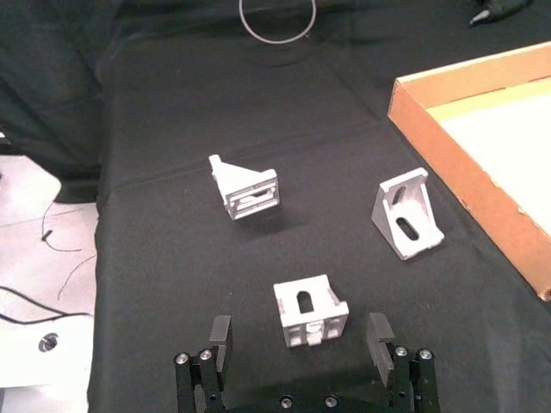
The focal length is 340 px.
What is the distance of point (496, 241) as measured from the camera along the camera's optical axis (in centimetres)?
24.0

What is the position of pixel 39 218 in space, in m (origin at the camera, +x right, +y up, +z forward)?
(-0.843, -0.042, 1.202)

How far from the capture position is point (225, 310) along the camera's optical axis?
219 mm

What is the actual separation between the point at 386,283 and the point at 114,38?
17.99 inches

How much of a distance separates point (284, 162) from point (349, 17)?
0.283 m

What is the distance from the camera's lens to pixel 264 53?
1.331 ft

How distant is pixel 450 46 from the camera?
403mm

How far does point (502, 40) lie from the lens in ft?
1.335

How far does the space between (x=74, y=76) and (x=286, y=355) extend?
1.018m

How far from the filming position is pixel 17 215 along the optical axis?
1.216 metres

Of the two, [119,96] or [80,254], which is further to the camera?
[80,254]

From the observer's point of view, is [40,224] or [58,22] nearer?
[58,22]

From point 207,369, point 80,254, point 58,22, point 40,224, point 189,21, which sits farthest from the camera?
point 40,224

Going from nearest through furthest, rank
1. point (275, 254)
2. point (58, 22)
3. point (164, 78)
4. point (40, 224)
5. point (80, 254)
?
point (275, 254), point (164, 78), point (58, 22), point (80, 254), point (40, 224)

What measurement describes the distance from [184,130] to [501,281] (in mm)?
288

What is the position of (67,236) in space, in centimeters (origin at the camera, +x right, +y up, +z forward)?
(-70.8, -9.9, 115.0)

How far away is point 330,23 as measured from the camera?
44.5 centimetres

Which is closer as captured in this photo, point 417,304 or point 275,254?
point 417,304

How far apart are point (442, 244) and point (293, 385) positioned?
0.464ft

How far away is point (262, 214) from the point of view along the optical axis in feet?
0.864

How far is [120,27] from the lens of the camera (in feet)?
1.518

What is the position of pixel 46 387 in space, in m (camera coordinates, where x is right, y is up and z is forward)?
(-0.320, -0.253, 0.470)

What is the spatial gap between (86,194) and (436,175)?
127.9cm
